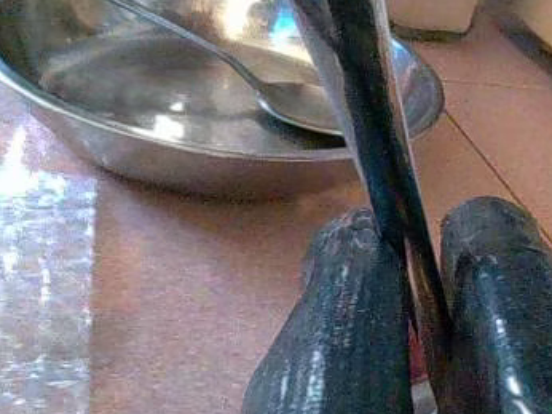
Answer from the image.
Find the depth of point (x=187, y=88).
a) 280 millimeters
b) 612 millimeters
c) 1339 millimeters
a) 280 millimeters
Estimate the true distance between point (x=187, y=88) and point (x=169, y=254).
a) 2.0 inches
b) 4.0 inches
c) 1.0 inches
b) 4.0 inches
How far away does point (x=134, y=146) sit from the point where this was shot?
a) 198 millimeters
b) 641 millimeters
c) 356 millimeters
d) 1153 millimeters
a) 198 millimeters
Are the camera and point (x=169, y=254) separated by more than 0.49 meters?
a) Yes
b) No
b) No
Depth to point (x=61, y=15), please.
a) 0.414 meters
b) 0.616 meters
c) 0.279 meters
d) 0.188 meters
c) 0.279 meters
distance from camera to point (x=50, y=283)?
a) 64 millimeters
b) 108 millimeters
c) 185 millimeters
c) 185 millimeters
